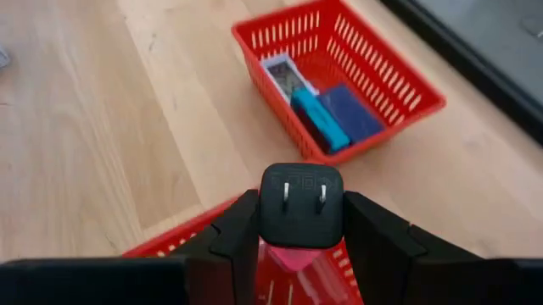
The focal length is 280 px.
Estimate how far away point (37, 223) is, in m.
0.208
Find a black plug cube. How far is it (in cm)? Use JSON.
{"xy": [300, 211], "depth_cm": 9.6}
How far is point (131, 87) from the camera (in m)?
0.273
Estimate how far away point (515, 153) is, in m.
0.249
